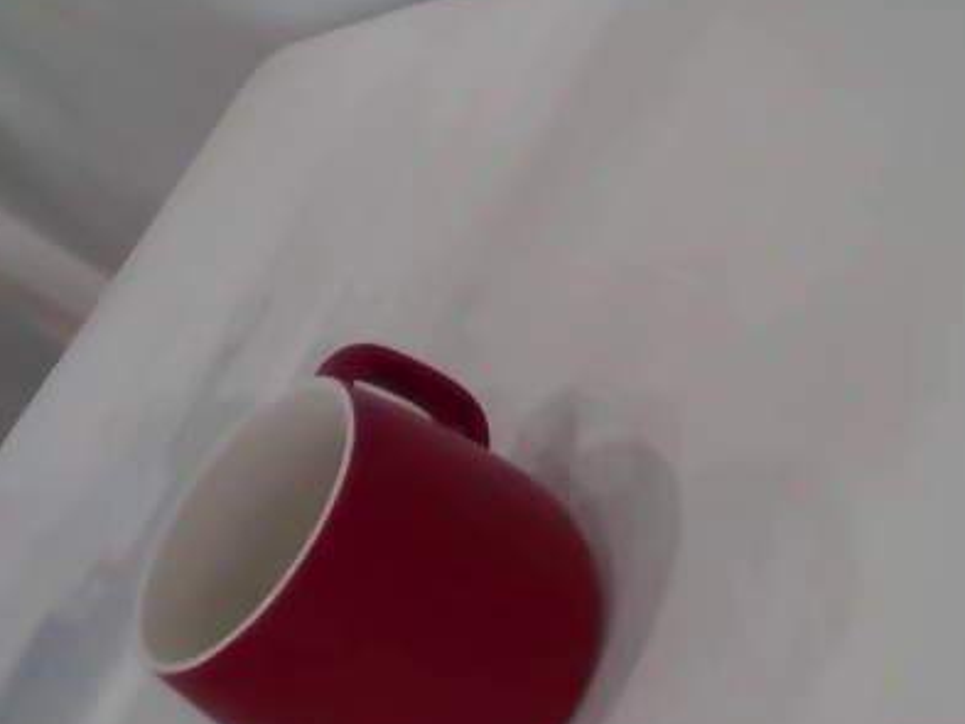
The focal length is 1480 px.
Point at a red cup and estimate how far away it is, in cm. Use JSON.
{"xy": [369, 597], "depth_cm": 31.2}
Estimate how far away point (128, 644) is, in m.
0.544
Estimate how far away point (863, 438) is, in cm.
33.1
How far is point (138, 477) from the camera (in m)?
0.635
